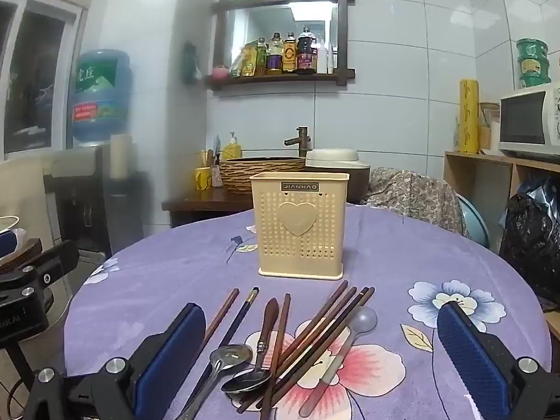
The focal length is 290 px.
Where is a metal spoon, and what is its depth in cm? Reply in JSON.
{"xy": [227, 356], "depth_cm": 25.5}
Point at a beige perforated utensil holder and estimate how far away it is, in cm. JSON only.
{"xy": [300, 208], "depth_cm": 40.6}
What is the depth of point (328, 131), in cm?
140.7
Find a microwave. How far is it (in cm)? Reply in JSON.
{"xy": [534, 115], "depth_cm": 73.5}
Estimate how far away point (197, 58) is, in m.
1.18
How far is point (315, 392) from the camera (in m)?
0.22
